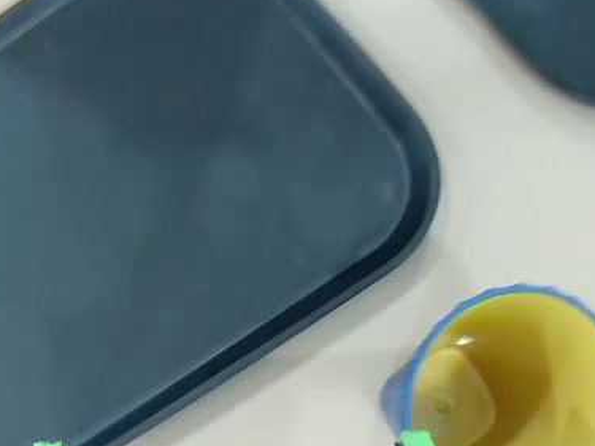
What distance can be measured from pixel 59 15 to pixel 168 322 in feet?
0.691

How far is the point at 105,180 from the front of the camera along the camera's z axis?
297 mm

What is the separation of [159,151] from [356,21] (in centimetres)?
13.8

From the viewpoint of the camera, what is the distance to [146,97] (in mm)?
310

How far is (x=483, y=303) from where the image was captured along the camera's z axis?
169 mm

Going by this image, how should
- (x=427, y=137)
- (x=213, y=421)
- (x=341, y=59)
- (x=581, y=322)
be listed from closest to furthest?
1. (x=581, y=322)
2. (x=213, y=421)
3. (x=427, y=137)
4. (x=341, y=59)

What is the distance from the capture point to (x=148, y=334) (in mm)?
274

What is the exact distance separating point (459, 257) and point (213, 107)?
152mm

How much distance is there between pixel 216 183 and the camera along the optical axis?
0.295 metres

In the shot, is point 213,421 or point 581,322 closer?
point 581,322

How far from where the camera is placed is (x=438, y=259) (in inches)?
11.28

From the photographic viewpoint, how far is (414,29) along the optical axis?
32.4 centimetres

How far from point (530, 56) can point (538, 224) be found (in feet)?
0.331

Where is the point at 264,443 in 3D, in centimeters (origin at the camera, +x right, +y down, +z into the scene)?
(-1.5, 10.6, 26.3)

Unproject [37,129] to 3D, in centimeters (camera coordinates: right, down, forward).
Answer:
(-14.9, -5.8, 30.7)

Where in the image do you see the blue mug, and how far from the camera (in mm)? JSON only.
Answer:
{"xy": [522, 415], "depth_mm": 235}

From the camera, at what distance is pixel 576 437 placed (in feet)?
0.594

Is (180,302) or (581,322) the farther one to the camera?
(180,302)
